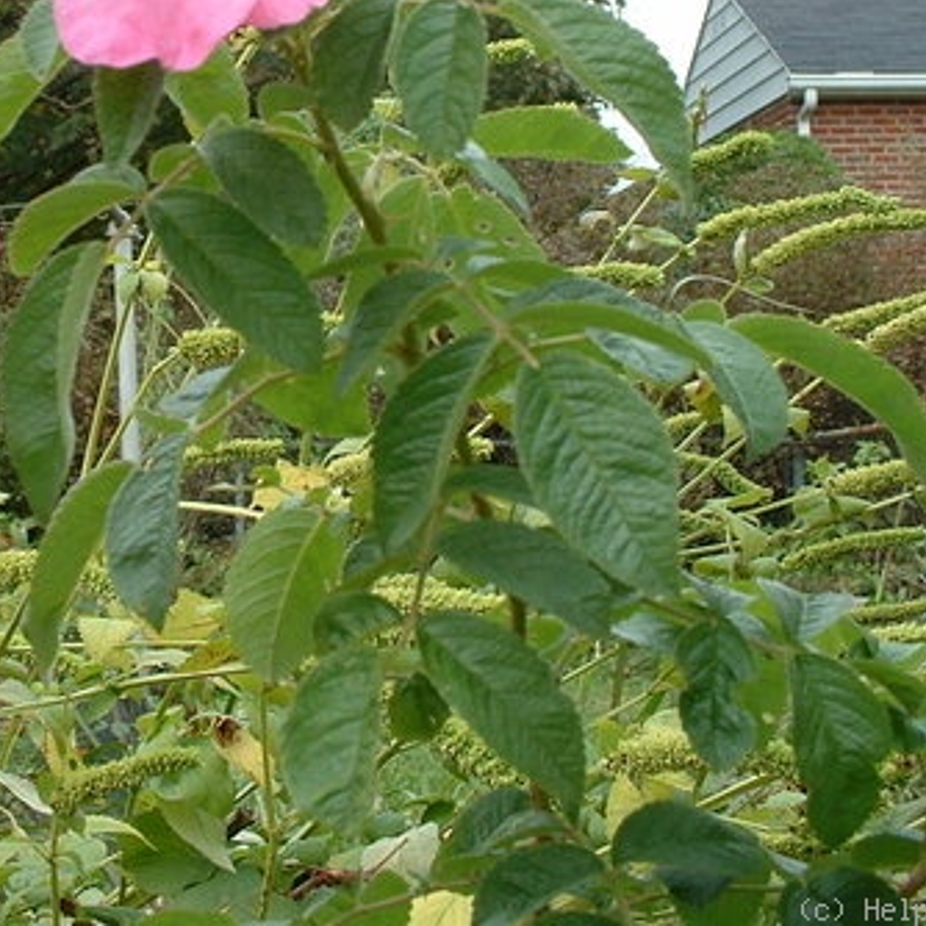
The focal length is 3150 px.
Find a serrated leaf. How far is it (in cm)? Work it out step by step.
Pixel: (45, 370)
Edges: (31, 508), (67, 248)
Size in pixels = √((67 - 31)² + (508 - 248)²) = 262 px
True size ≈ 5.5 cm
Distance from the camera = focal length × true size / size in pixels = 3150 × 5.5 / 262 = 66.1 cm
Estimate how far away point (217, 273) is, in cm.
63.6
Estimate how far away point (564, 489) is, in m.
0.618
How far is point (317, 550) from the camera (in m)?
0.697
